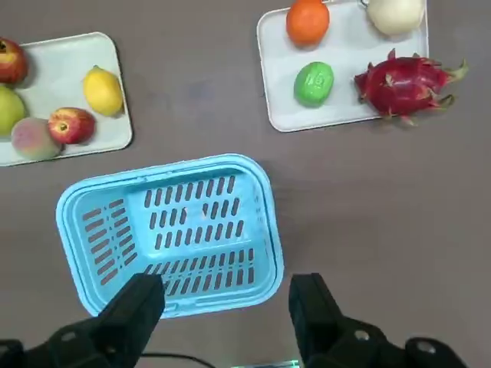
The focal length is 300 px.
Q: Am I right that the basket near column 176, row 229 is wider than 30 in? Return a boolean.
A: false
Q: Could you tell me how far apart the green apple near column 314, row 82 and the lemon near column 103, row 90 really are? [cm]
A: 36.8 cm
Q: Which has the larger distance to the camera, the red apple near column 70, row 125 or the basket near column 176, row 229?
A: the basket
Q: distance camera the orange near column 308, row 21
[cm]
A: 47.9 cm
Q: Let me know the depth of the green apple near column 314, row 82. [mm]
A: 497 mm
